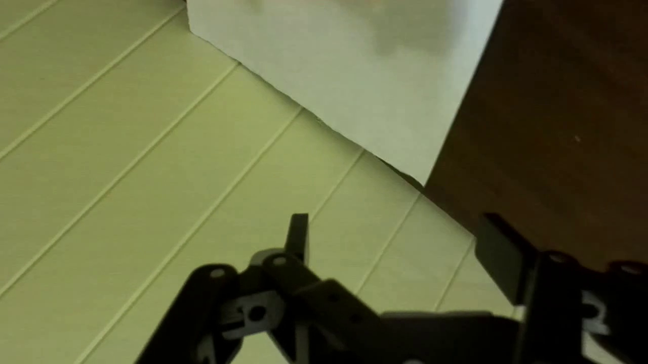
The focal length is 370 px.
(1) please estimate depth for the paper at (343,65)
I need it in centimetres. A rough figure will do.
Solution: Approximately 29 cm.
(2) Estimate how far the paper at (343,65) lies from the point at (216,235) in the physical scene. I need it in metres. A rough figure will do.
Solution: Just about 0.17 m.
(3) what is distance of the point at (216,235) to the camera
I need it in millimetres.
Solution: About 313 mm.
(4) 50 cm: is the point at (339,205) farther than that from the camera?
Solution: Nope
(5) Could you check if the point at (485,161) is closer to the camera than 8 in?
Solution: Nope
